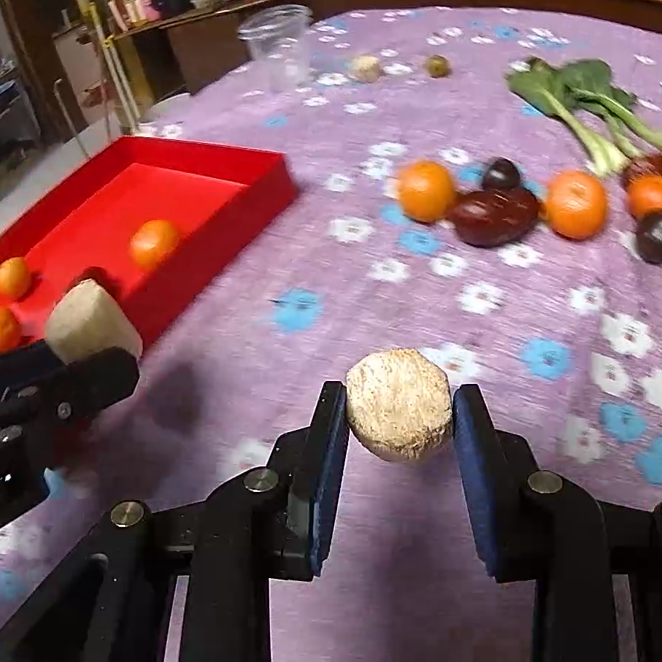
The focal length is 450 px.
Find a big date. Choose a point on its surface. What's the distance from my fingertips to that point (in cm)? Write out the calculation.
Where the fingertips would meet: at (400, 402), depth: about 12.9 cm
Big date: at (493, 217), depth: about 22.5 cm
Ahead = object depth - fingertip depth = 22.5 - 12.9 = 9.6 cm
Right of the fingertips: about 4.8 cm
Down from the fingertips: about -6.8 cm
Distance = sqrt(ahead^2 + right^2 + down^2) = sqrt(9.6^2 + 4.8^2 + (-6.8)^2) = 12.7 cm
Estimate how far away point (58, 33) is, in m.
2.945
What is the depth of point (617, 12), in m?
0.955
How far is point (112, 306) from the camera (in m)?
0.142
